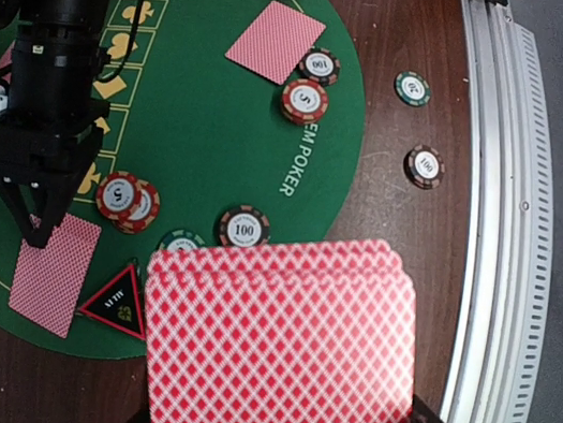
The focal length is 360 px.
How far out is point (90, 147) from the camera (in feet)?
0.698

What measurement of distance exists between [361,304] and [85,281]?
0.262 metres

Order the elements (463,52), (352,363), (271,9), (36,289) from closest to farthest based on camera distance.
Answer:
(352,363) < (36,289) < (271,9) < (463,52)

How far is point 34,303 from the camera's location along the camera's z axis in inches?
9.98

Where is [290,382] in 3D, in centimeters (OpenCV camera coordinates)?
(0.2, 3.8, 7.3)

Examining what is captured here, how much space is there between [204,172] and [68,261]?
14.0 cm

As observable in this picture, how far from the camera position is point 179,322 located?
7.2 cm

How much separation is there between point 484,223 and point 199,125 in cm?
28.9

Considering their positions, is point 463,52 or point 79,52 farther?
point 463,52

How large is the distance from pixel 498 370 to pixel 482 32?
404 millimetres

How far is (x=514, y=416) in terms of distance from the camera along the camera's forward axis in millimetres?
290

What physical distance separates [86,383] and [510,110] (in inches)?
20.61

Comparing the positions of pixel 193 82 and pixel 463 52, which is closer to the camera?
pixel 193 82

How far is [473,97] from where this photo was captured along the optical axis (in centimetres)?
35.5

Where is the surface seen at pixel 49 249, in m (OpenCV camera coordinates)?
(-0.197, 0.030, 0.263)

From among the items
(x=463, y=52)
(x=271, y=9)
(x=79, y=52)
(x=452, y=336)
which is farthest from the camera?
(x=463, y=52)

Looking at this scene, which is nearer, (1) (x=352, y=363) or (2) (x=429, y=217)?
(1) (x=352, y=363)

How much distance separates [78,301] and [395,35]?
0.408 m

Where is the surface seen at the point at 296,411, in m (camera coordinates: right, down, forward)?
(0.003, 0.045, 0.072)

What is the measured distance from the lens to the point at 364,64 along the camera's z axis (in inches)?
13.39

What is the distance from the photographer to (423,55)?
1.165 ft

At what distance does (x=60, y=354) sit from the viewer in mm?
251

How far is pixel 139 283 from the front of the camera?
26.7cm
